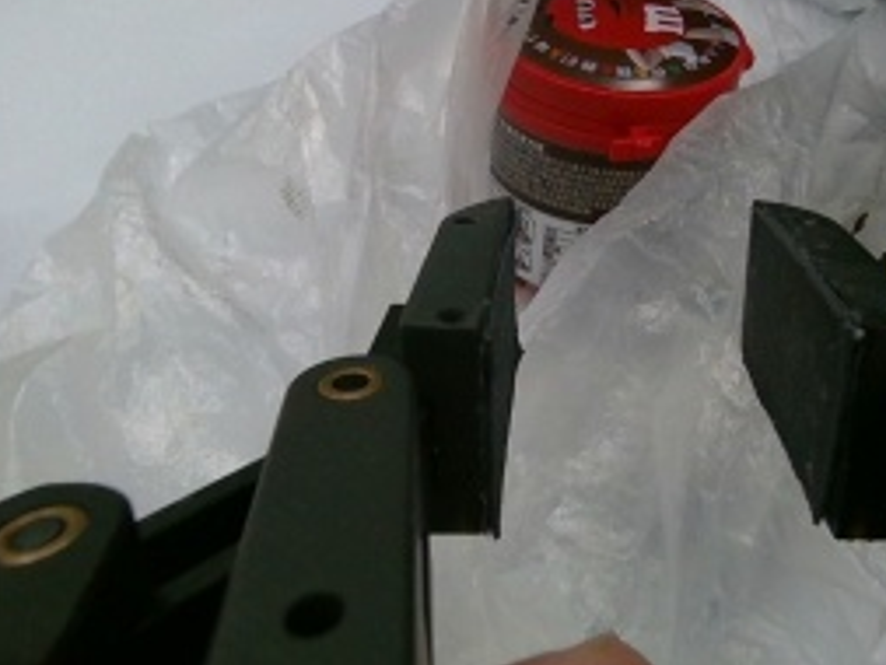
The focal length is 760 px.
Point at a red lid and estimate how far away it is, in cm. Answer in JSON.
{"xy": [618, 50], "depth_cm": 17.5}
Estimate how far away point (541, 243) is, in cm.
19.5
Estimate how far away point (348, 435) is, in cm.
6.6
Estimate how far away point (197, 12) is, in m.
0.33
